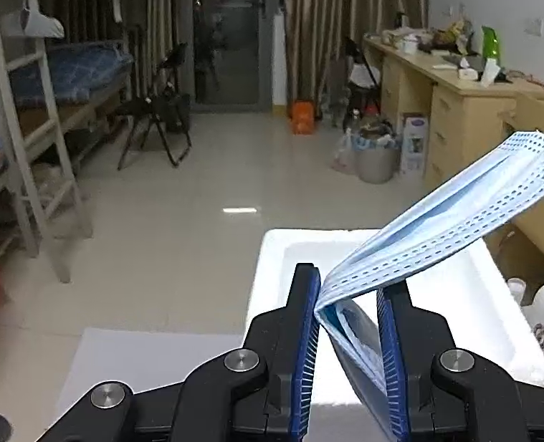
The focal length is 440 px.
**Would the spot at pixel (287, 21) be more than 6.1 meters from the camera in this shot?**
no

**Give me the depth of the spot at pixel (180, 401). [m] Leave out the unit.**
0.08

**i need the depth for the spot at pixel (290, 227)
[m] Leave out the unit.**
2.16

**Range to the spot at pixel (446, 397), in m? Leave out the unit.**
0.07

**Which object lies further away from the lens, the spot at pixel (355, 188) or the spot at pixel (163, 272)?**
spot at pixel (355, 188)

